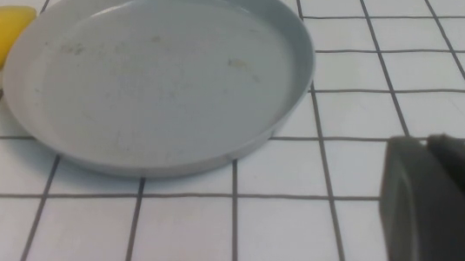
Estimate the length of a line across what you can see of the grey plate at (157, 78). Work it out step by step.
Real span ≈ 19.2 cm
Edges: (3, 75), (312, 75)
Apparent span = 312 - 3 = 309 px
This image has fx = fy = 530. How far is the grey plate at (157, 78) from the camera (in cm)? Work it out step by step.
Distance from the camera = focal length · real span / apparent span = 530 · 19.2 / 309 = 32.9 cm
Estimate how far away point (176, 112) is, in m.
0.33
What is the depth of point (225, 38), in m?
0.38
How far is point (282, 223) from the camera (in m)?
0.27
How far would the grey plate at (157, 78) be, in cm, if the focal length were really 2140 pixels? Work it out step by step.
Distance from the camera = focal length · real span / apparent span = 2140 · 19.2 / 309 = 133.0 cm
